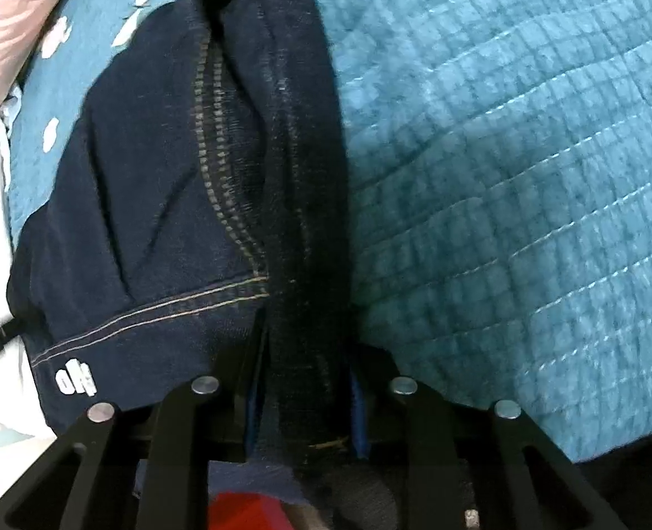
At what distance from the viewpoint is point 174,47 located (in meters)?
0.114

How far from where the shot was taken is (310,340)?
0.098 m

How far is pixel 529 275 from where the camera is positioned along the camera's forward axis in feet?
0.298

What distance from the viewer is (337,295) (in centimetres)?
10.3

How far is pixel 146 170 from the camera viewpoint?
13.3 centimetres

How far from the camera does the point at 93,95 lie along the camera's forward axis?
0.143m

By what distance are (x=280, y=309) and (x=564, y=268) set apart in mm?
85

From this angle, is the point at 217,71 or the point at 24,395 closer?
the point at 217,71

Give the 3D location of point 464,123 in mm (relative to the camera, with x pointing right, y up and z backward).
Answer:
(42, 41, -91)

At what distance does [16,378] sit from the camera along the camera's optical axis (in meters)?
0.374

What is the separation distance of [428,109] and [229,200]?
7.3 cm

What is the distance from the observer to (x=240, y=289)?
0.389 ft

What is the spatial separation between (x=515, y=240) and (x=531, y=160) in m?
0.024

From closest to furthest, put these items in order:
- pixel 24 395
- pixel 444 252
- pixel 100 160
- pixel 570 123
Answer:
pixel 570 123 → pixel 444 252 → pixel 100 160 → pixel 24 395

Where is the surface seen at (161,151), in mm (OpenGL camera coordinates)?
(-68, 47, -127)

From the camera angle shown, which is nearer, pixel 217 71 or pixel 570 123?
pixel 570 123

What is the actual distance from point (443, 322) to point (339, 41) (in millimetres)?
106

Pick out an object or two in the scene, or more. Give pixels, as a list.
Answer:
- pale pink pillow (1, 5)
